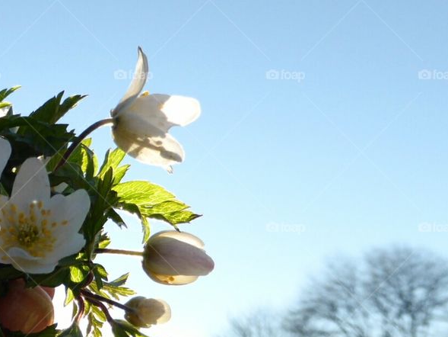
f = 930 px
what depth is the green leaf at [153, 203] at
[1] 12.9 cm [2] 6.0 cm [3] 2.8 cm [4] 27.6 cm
4
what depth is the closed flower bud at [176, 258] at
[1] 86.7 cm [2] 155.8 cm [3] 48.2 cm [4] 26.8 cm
4
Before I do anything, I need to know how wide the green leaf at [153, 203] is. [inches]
0.5 in
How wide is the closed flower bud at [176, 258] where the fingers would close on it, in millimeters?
16 mm
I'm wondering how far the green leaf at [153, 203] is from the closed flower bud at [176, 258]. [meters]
0.019 m
